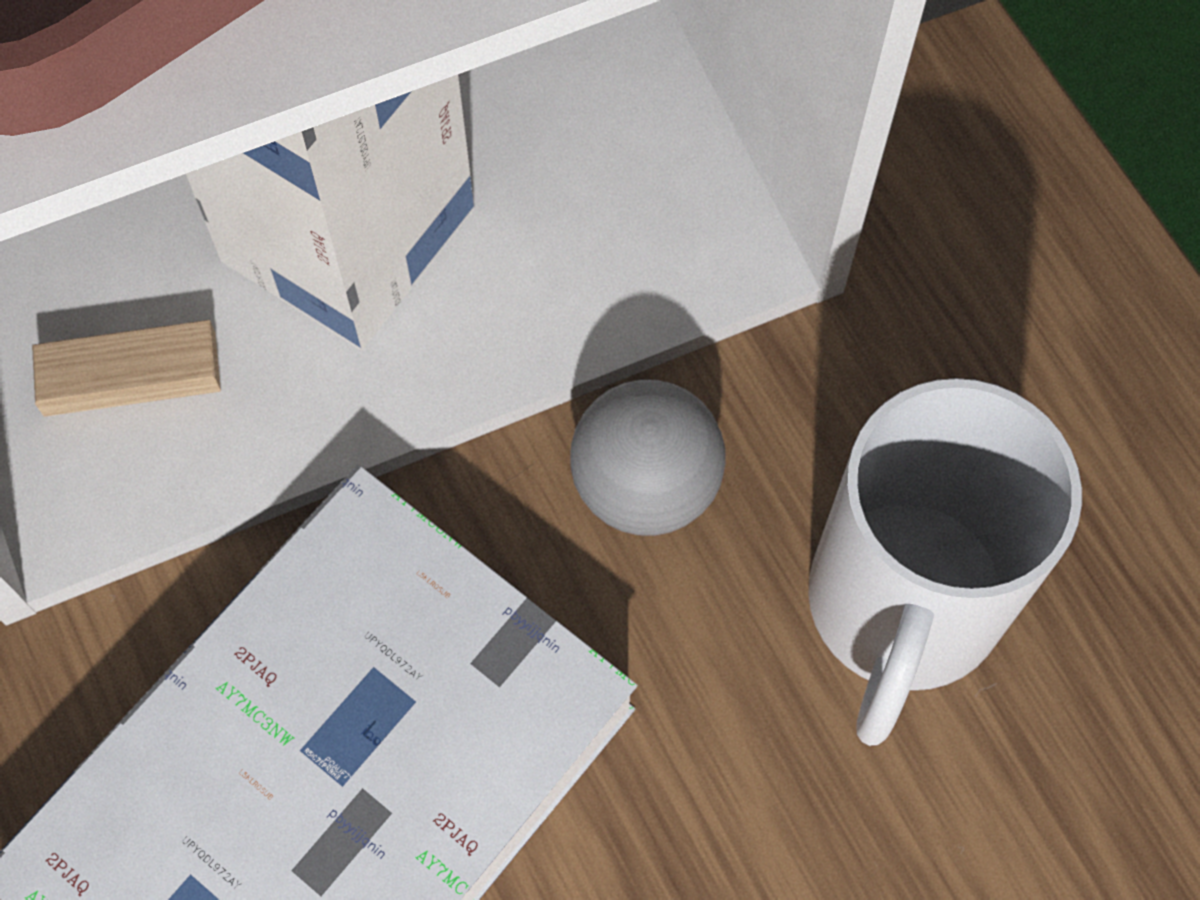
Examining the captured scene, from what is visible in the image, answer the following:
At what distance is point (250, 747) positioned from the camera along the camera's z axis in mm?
633

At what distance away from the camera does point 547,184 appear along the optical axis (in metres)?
0.74

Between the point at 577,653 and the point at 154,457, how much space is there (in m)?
0.18

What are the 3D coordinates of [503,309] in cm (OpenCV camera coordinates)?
(-3.7, -5.4, 72.0)

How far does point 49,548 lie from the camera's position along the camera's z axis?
684 mm

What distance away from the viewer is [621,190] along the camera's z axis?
0.74 metres

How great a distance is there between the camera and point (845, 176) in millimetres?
646

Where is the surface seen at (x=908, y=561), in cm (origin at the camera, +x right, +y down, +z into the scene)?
(11.5, 4.1, 69.1)

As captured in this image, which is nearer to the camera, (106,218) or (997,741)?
(997,741)

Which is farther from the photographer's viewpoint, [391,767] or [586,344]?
[586,344]

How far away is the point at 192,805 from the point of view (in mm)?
626

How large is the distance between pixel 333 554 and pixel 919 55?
0.33 meters

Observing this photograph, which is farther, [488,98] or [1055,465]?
[488,98]

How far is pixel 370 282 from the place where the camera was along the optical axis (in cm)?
68.1

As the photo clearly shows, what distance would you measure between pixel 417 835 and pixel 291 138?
0.23 meters

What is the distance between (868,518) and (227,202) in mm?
262

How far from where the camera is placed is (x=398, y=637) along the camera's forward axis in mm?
647
